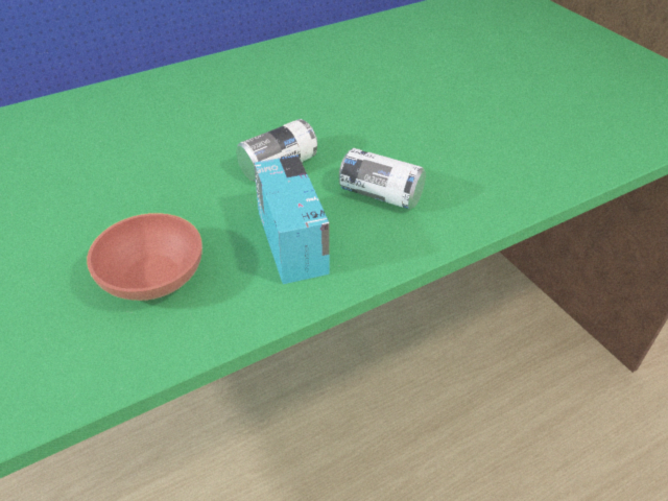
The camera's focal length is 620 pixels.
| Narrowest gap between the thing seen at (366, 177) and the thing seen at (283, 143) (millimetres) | 67mm |
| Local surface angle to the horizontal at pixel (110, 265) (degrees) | 41° |
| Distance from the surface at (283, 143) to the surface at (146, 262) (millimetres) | 286mm |
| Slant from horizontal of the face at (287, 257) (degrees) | 90° |
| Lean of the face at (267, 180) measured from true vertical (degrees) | 89° |
